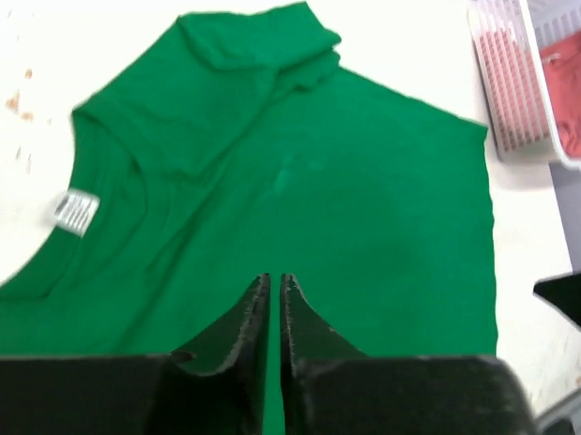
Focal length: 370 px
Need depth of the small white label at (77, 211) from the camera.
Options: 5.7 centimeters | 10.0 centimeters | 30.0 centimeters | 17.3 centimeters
30.0 centimeters
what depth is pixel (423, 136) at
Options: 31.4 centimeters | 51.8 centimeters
51.8 centimeters
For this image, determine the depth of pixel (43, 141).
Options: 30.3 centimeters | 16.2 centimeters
30.3 centimeters
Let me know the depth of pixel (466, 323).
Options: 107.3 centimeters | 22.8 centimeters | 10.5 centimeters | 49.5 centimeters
49.5 centimeters
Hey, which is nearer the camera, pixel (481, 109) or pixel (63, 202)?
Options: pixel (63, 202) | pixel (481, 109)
pixel (63, 202)
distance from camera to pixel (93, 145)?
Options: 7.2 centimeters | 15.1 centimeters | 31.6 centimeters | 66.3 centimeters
31.6 centimeters
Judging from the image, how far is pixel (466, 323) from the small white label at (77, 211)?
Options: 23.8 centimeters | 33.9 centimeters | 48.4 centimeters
48.4 centimeters
